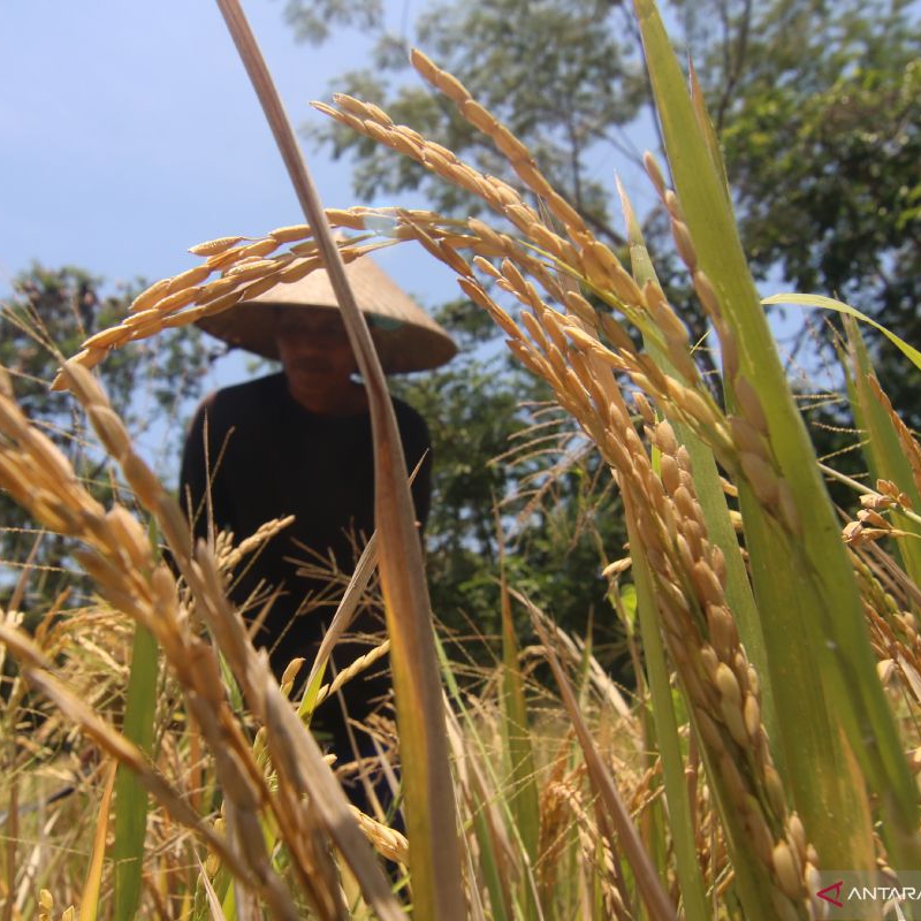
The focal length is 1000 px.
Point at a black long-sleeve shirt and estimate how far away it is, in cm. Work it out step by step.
Position in the image: (290, 482)
Edges: (271, 378), (310, 653)
Span in pixels = √((310 − 271)² + (653 − 378)²) = 278 px
Actual span ≈ 46.1 cm
Distance from the camera = focal length × actual span ÷ span in pixels = 1000 × 46.1 ÷ 278 = 165.8 cm
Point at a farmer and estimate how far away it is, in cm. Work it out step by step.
Position in the image: (309, 472)
Edges: (312, 274), (350, 796)
Span in pixels = √((350 − 312)² + (796 − 274)²) = 523 px
Actual span ≈ 87.0 cm
Distance from the camera = focal length × actual span ÷ span in pixels = 1000 × 87.0 ÷ 523 = 166.3 cm
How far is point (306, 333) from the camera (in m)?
1.705
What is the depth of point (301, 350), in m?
1.703
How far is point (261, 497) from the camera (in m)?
1.663
